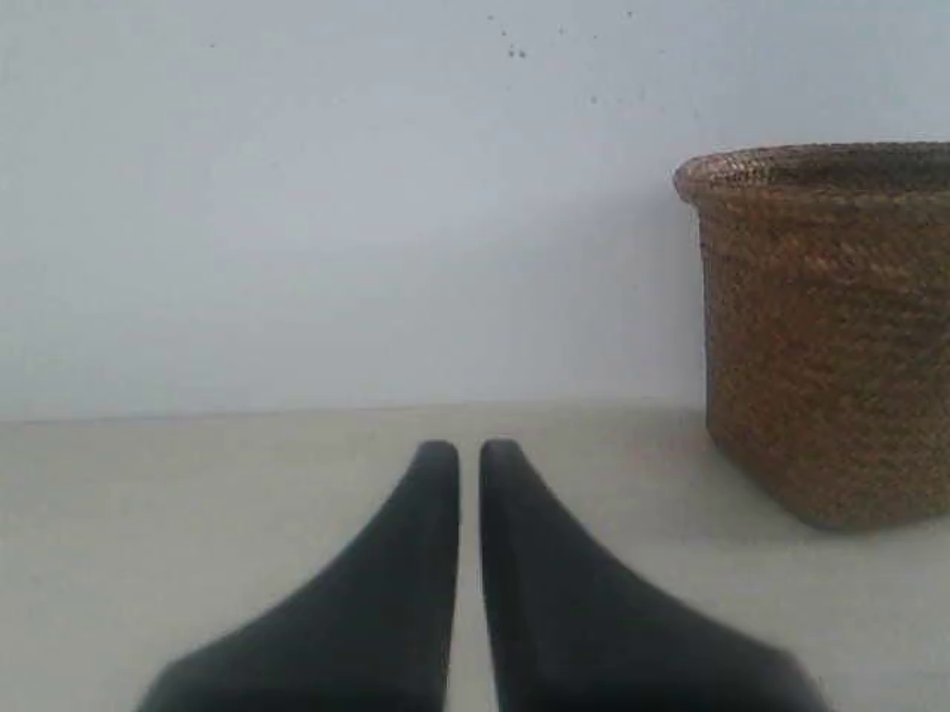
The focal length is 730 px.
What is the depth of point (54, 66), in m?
0.60
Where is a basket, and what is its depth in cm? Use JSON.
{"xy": [824, 327], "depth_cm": 46.2}
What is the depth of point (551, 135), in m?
0.63
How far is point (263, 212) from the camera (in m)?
0.65
